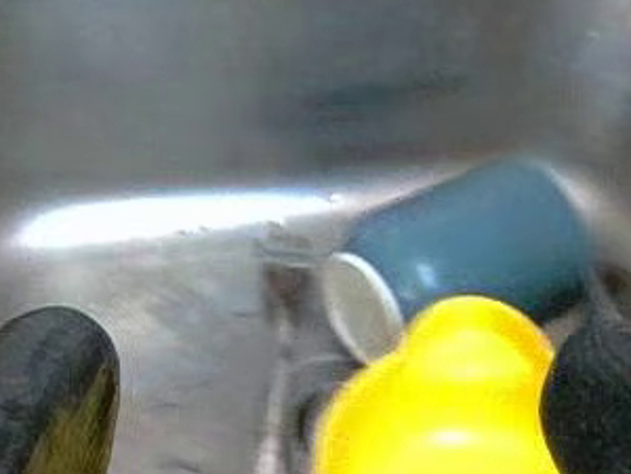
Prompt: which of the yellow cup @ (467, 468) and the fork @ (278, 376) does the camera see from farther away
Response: fork

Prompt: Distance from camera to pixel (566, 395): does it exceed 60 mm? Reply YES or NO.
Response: YES

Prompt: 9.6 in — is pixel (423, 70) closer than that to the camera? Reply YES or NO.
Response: NO

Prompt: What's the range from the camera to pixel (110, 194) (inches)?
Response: 16.1

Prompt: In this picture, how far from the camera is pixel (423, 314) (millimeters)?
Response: 315

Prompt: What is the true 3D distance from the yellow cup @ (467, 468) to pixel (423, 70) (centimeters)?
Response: 20.2

